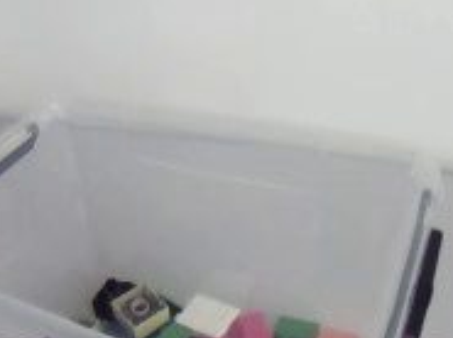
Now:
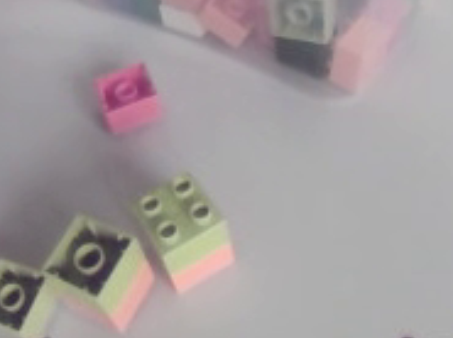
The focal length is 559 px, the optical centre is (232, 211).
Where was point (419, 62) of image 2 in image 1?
out of view
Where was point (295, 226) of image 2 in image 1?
out of view
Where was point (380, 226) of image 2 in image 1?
out of view
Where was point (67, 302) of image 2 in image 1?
out of view
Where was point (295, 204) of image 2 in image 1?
out of view
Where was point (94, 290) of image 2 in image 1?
out of view
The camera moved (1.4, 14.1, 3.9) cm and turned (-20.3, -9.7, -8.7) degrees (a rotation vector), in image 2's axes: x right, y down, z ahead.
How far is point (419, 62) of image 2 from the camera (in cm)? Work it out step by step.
Match in image 1: out of view, so can't triangulate
Depth by eye ≈ 32.7 cm
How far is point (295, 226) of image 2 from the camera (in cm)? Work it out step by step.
Match in image 1: out of view, so can't triangulate
Depth by eye ≈ 27.3 cm
